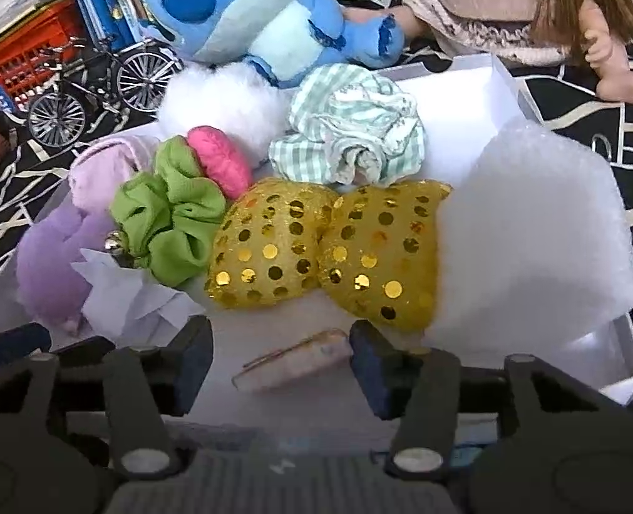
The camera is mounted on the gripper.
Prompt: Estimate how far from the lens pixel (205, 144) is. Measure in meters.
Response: 0.231

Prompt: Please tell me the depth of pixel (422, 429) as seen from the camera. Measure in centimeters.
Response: 7.3

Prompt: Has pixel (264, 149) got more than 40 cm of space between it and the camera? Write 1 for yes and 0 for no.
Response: 0

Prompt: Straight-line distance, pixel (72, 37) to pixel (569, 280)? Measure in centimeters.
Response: 49.0

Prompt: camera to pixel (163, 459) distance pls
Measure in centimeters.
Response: 6.3

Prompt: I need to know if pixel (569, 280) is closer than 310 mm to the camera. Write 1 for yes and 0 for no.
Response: 1

